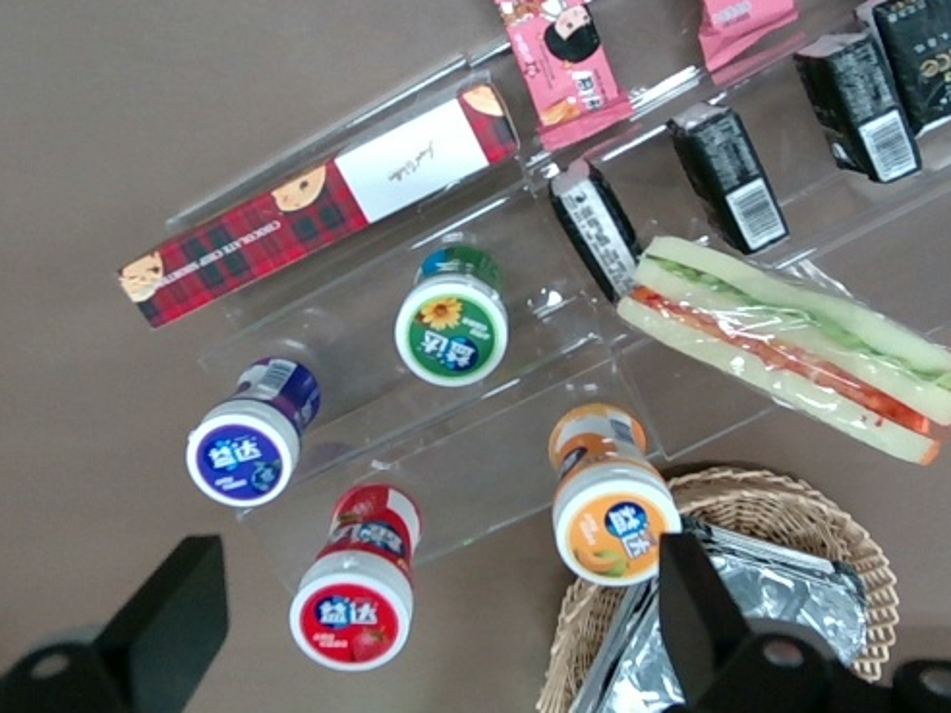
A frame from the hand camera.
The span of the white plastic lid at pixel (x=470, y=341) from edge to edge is 5.5 cm.
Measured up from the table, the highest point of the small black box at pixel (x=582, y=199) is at 14.6 cm.
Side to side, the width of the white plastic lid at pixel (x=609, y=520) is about 5.4 cm.
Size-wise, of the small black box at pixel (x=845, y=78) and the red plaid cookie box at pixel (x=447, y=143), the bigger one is the red plaid cookie box.
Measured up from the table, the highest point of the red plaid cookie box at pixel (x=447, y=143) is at 11.4 cm.
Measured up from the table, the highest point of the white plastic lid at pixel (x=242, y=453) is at 17.2 cm.
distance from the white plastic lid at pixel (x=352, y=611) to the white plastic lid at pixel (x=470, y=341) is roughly 13.5 cm
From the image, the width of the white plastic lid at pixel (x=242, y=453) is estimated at 5.4 cm.
